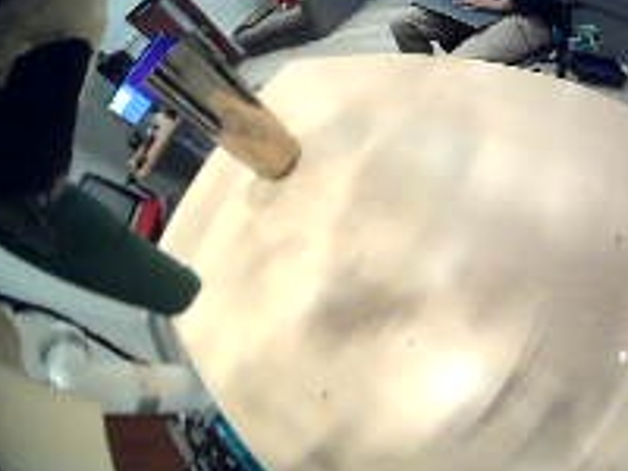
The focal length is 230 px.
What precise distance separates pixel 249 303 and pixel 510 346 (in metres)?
0.361

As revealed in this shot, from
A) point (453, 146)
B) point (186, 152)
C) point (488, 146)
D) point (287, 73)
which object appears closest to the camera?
point (488, 146)

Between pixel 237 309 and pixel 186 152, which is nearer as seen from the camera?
pixel 237 309

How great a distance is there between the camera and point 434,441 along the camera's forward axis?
6.82 inches

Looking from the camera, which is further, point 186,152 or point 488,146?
point 186,152

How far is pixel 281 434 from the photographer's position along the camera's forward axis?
10.49 inches

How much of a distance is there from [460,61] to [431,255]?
377mm

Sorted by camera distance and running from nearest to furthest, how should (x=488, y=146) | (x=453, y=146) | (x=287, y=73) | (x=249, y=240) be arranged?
(x=488, y=146) → (x=453, y=146) → (x=249, y=240) → (x=287, y=73)

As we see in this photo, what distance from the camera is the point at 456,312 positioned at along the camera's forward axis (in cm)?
21.1

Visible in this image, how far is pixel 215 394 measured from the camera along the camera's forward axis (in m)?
0.353

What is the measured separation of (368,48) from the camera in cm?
159.1

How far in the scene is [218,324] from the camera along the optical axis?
40.1 centimetres

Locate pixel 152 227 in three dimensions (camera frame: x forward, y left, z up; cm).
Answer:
(136.2, 103.2, 4.5)

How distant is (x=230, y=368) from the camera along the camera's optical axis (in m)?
0.352

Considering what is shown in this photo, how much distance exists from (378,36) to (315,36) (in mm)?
876

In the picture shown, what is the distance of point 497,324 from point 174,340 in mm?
2120

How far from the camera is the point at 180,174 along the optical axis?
214.6 cm

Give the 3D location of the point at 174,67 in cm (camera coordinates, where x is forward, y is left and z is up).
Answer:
(24.3, 19.0, 21.3)

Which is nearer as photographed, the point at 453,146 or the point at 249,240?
the point at 453,146

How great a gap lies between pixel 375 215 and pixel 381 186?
0.044 meters

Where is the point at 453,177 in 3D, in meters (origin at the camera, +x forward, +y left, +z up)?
(0.261, -0.176, 0.075)

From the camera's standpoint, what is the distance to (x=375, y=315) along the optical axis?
10.24 inches

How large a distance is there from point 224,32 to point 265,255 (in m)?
4.190
